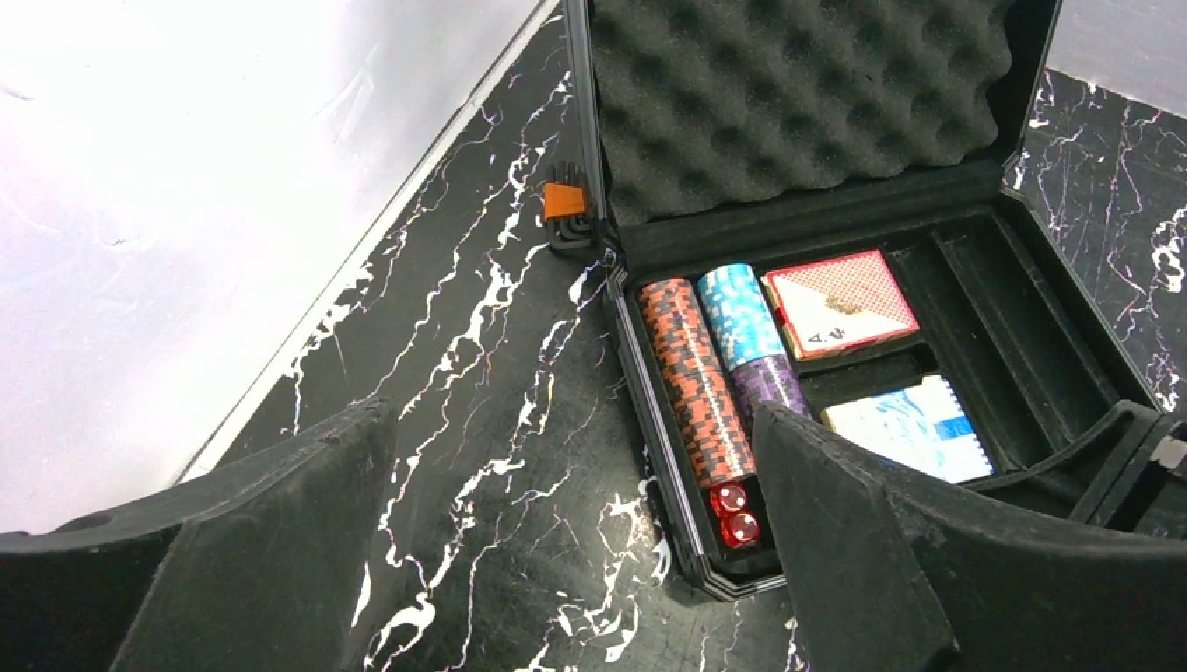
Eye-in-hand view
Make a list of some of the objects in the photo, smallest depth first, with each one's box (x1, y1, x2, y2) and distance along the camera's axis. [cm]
1. red dice: [721, 511, 760, 549]; 35.7 cm
2. red dice: [710, 483, 747, 519]; 36.3 cm
3. purple poker chip: [728, 354, 809, 431]; 37.6 cm
4. blue poker chip: [697, 263, 785, 371]; 38.9 cm
5. black poker case: [549, 0, 1187, 609]; 40.0 cm

